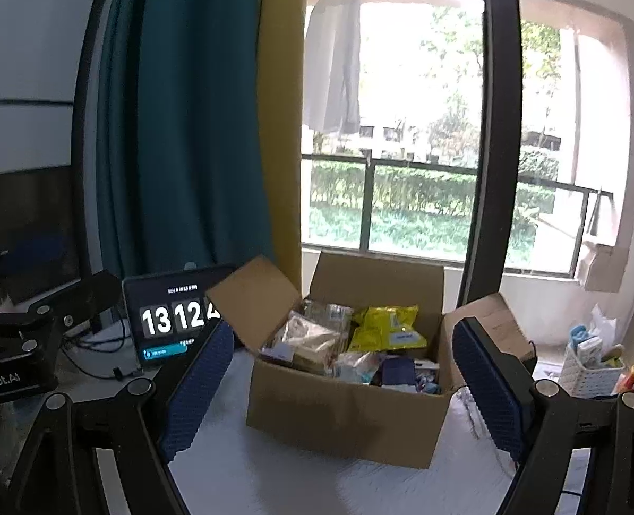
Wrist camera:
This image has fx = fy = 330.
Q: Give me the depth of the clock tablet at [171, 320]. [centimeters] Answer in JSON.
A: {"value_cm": 58.3}
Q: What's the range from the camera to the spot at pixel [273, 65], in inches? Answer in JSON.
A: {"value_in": 18.5}
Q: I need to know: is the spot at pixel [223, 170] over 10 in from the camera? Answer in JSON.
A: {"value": true}
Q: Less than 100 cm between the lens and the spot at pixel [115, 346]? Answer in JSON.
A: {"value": true}
